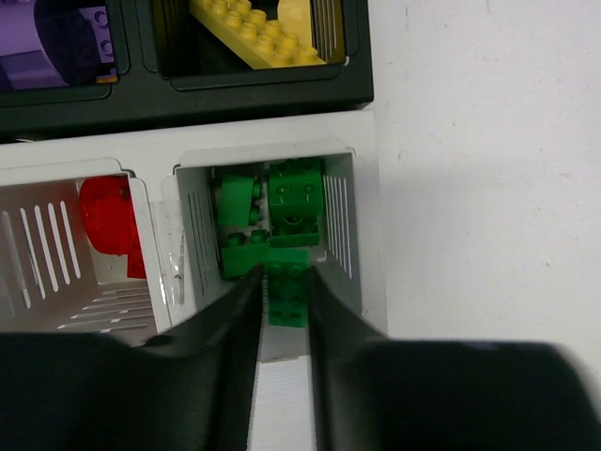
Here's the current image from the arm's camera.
The distance from the camera to the spot at (482, 186) is 300 mm.
The camera sees the green lego at pixel (288, 304) at a depth of 156 mm.
The white slatted box at pixel (95, 155) lies at roughly 147 mm from the camera.
Between the black tray at pixel (236, 99) and the spot at (500, 186), the one that lies farther from the camera is the spot at (500, 186).
Comparing how far the spot at (283, 63) and the spot at (577, 230) are from the camera, the farther is the spot at (577, 230).
